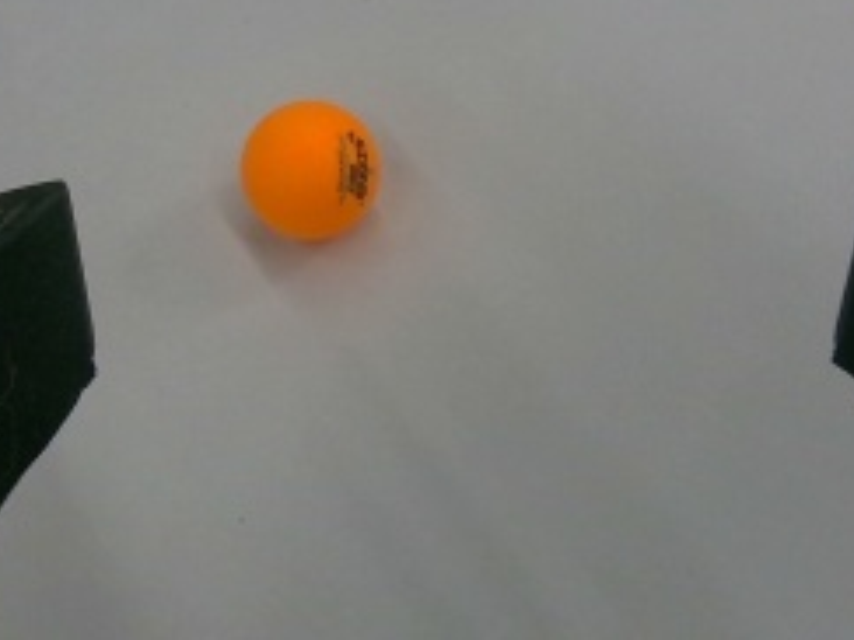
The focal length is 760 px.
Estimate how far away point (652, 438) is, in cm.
20.6
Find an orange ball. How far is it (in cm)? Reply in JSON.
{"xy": [313, 169], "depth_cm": 20.5}
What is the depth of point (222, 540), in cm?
18.7
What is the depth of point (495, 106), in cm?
26.5
